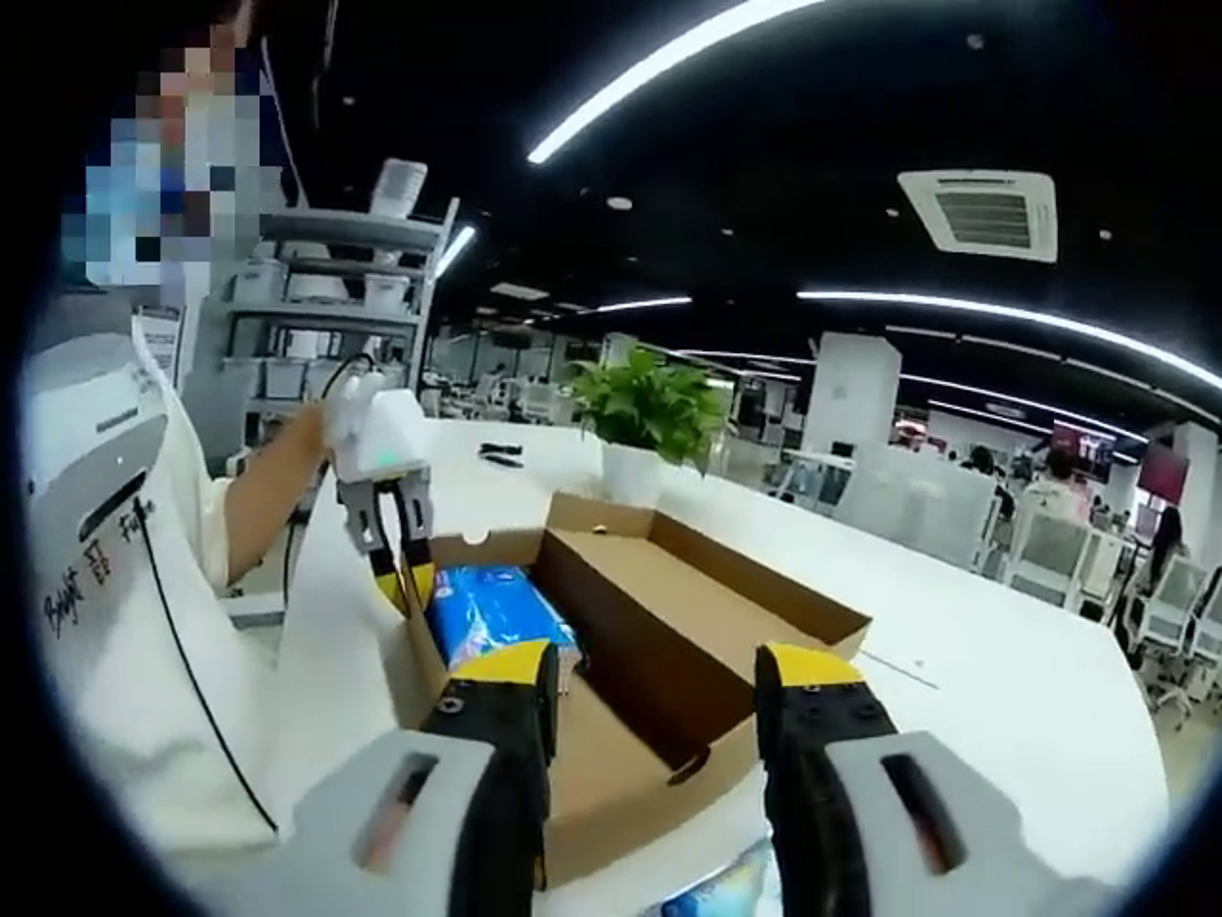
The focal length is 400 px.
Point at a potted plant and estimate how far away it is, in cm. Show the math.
Position in the image: (652, 409)
Opposite edges: (601, 439), (716, 396)
Apparent size = √((716 − 601)² + (439 − 396)²) = 123 px
Actual size ≈ 26.2 cm
Depth = focal length × actual size / apparent size = 400 × 26.2 / 123 = 85.2 cm
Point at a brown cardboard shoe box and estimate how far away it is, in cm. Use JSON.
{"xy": [669, 610], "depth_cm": 29.3}
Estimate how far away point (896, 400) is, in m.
4.49
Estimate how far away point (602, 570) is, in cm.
33.6
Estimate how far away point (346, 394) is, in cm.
21.5
